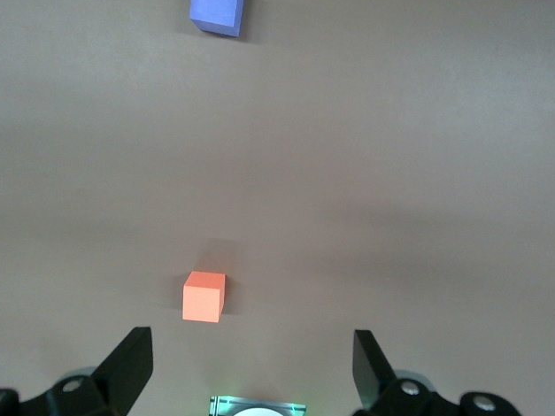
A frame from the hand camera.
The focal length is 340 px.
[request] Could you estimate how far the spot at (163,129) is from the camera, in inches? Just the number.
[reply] 21.6
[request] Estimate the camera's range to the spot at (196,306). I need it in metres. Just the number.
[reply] 0.559
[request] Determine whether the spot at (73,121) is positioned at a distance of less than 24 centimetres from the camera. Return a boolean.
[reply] False
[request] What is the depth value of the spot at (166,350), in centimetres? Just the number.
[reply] 65.0
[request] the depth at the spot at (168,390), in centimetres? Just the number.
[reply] 67.4
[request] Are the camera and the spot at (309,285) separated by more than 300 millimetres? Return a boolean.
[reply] True
